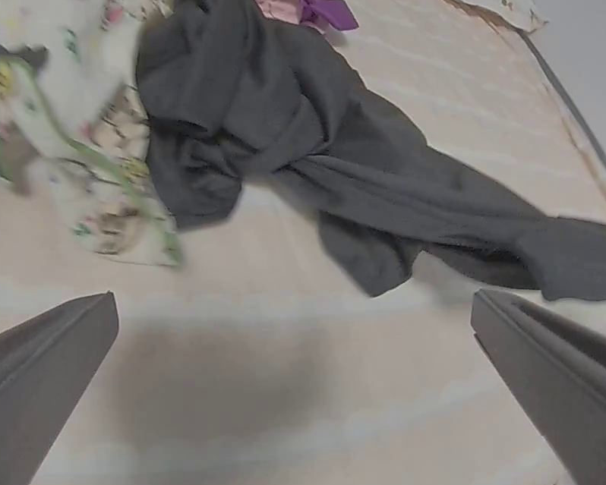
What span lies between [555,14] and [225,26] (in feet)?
2.90

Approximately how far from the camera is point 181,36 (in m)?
0.20

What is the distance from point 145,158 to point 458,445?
284 millimetres

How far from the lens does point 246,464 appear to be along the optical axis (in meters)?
0.21

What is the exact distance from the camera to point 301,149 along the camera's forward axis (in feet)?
0.86

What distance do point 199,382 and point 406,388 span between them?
140 millimetres

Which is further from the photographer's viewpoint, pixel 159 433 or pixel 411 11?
pixel 411 11

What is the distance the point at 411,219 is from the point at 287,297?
0.09 meters

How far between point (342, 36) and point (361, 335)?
33.3 cm

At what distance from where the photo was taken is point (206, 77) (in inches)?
8.52

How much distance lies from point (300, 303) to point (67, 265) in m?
0.14

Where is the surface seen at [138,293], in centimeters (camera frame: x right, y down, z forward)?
(-8.8, 3.1, 21.2)

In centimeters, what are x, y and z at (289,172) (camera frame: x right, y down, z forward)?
(-0.9, -4.8, 27.5)

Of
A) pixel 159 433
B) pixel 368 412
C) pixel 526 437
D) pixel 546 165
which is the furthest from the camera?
pixel 546 165

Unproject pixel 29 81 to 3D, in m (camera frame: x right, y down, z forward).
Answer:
(-0.132, -0.068, 0.153)

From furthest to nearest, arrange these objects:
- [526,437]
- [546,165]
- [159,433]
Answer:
[546,165] > [526,437] > [159,433]

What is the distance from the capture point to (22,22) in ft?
0.53

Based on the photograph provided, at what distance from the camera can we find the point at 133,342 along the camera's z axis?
0.20 m

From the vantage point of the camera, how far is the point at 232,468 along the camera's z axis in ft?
0.67

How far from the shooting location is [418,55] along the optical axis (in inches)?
19.20

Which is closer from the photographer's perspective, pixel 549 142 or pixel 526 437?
pixel 526 437

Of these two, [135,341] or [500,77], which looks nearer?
[135,341]

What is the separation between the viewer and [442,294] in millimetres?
328
